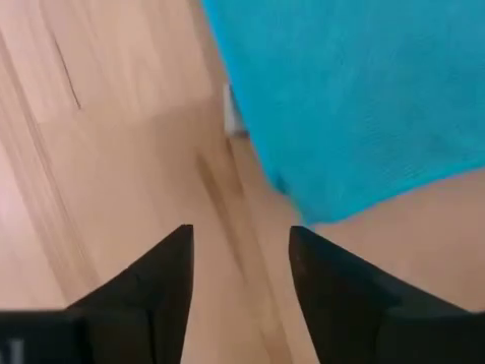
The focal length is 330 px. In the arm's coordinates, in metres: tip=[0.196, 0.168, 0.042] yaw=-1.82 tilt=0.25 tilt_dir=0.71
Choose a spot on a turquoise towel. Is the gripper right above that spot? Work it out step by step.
Turquoise towel: pixel (387, 87)
Spot straight below the gripper: (263, 193)
Error right in the picture ~ 0.053 m
Error up in the picture ~ 0.052 m
Picture right, in the arm's axes = (cos(yaw), sin(yaw)) = (cos(-1.82), sin(-1.82)) = (-0.247, -0.969)
Picture up, in the arm's axes = (-sin(yaw), cos(yaw)) = (0.969, -0.247)
Move = error right * picture right + error up * picture up = 0.053 * (-0.247, -0.969) + 0.052 * (0.969, -0.247) = (0.037, -0.064) m
Target = tip + move = (0.196, 0.168) + (0.037, -0.064) = (0.233, 0.104) m
Distance to move = sqrt(0.037**2 + (-0.064)**2) = 0.074 m
Lined up (within 0.02 m)? 0.074 >= 0.02, so no
